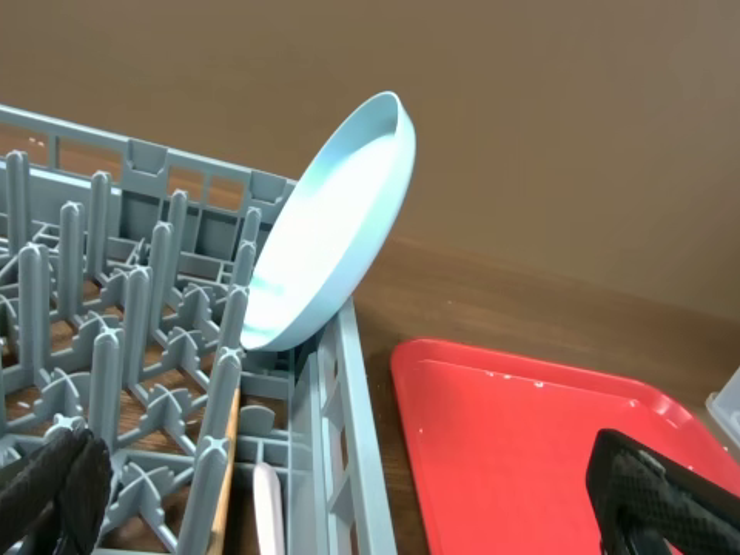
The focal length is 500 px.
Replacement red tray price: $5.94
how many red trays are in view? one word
One

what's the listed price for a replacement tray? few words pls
$5.94 for the tray

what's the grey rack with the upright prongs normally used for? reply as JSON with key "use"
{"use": "holding dishes while they dry"}

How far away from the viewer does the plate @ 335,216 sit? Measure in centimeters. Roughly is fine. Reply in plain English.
Estimated at 34 cm.

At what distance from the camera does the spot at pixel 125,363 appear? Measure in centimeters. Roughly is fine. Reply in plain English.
Somewhere near 28 cm.

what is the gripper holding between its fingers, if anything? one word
Nothing

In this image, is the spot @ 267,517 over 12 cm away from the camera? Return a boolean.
True

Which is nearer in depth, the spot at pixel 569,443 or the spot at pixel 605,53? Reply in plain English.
The spot at pixel 569,443 is nearer the lens.

